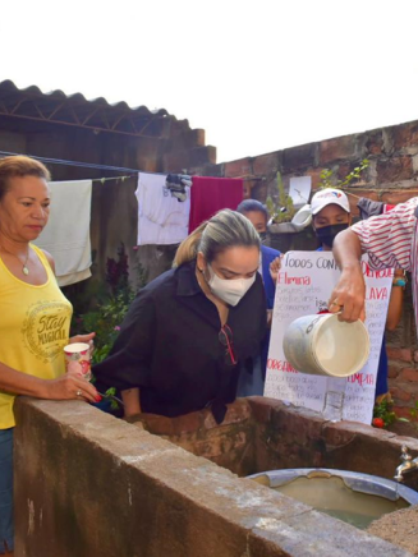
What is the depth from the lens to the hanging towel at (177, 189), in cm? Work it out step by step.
Edge pixels: (178, 174), (178, 201)
Actual span across the view ≈ 29.5 cm
Span in pixels = 201 - 174 = 27 px
Focal length ≈ 580 px
Depth = focal length * actual span / span in pixels = 580 * 29.5 / 27 = 633.7 cm
